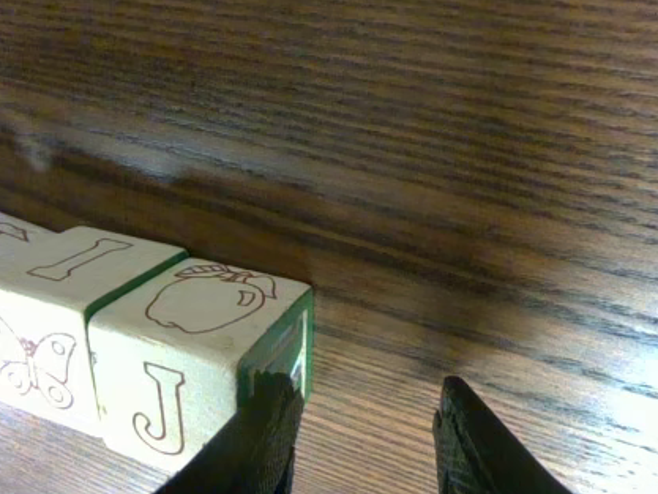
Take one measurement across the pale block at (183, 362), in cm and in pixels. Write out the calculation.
Real size ≈ 4.4 cm
Edge pixels: (99, 411), (310, 290)
Apparent size = √((310 - 99)² + (411 - 290)²) = 243 px
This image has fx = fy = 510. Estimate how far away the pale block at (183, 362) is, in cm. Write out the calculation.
Distance = focal length · real size / apparent size = 510 · 4.4 / 243 = 9.2 cm
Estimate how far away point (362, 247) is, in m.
0.101
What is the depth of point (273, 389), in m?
0.083
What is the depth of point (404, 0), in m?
0.085
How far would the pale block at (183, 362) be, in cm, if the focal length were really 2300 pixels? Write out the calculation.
Distance = focal length · real size / apparent size = 2300 · 4.4 / 243 = 41.6 cm
